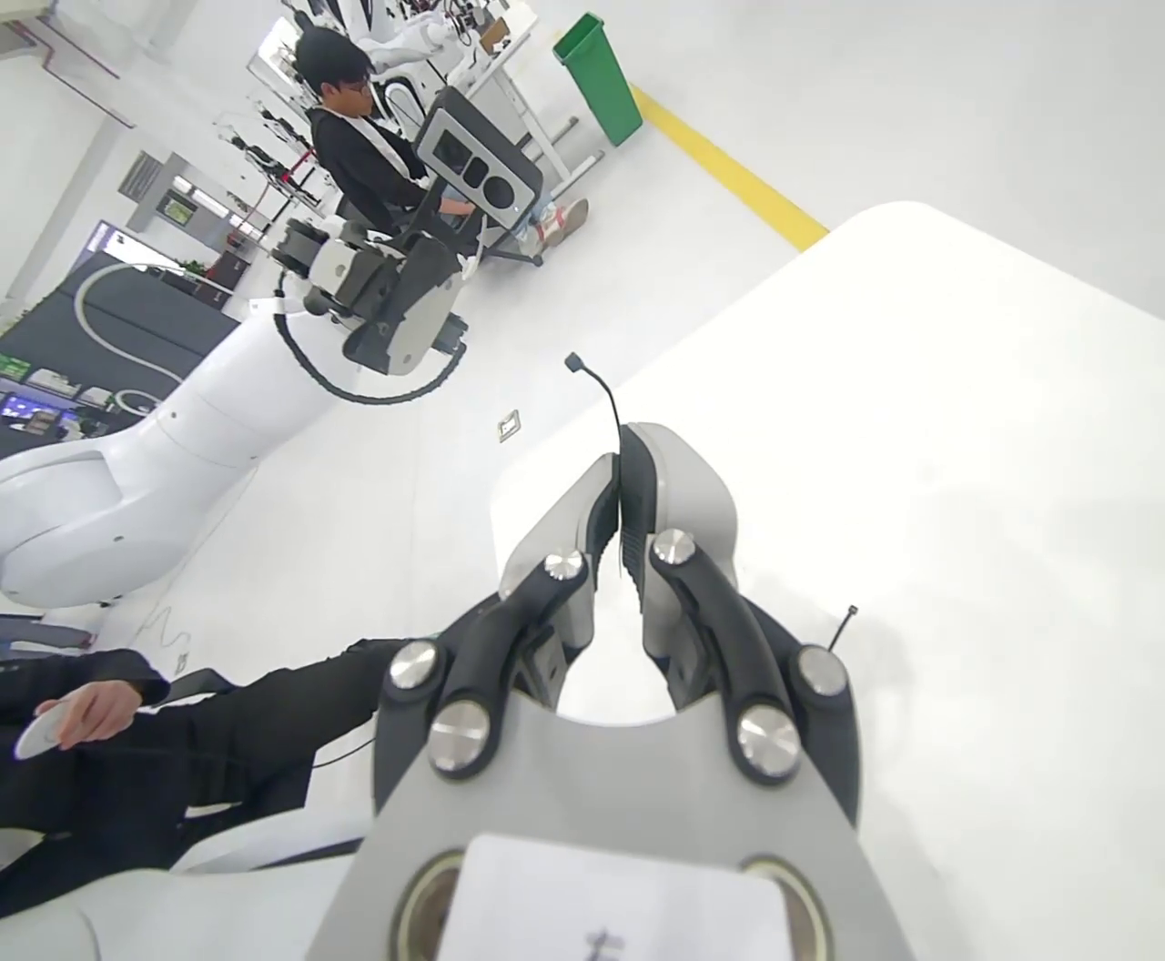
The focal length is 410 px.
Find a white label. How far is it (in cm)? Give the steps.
Location: (528, 899)
Endpoints: (454, 898), (782, 898)
Apparent size = 782 − 454 = 328 px
True size ≈ 3.5 cm
Depth = focal length × true size / apparent size = 410 × 3.5 / 328 = 4.4 cm
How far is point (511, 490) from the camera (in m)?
0.54
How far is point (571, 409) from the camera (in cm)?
162.6
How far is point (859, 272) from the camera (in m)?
0.41
